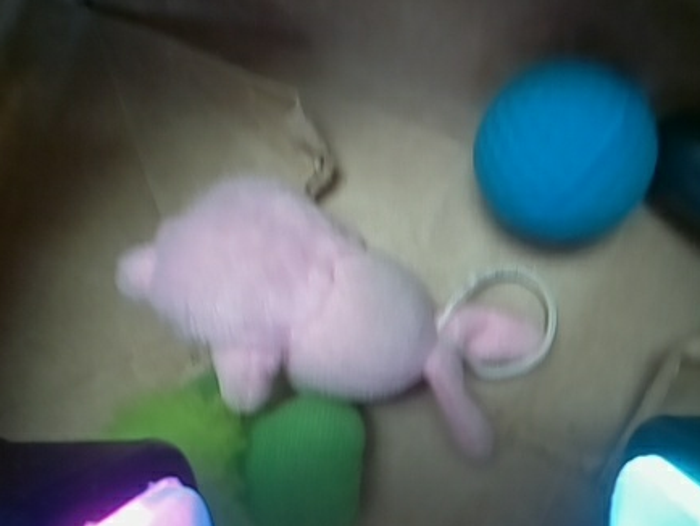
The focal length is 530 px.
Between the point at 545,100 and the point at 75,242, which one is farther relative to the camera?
the point at 75,242

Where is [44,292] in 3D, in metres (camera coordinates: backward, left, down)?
(-0.160, 0.091, 0.009)

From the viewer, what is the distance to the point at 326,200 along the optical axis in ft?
0.485

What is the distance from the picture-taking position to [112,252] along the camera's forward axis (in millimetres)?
157

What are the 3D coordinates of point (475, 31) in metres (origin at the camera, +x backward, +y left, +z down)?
(-0.131, -0.031, -0.057)

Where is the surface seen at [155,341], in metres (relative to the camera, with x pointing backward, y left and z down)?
(-0.153, 0.055, 0.022)

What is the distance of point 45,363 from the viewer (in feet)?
0.520

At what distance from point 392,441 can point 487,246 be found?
2.27 inches

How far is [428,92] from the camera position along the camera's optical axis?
145 millimetres

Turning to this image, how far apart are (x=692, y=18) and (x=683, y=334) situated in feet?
0.249

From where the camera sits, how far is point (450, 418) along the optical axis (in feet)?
0.392

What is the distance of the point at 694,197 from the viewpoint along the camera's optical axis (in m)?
0.117

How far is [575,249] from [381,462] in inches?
3.00

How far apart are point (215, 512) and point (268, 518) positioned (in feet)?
0.037

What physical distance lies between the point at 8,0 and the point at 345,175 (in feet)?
0.332

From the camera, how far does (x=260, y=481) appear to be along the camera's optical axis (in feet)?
0.365

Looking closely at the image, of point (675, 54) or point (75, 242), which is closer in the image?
point (675, 54)

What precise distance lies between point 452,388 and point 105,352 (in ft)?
0.332

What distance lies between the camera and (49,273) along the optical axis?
0.526 ft

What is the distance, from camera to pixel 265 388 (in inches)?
4.57
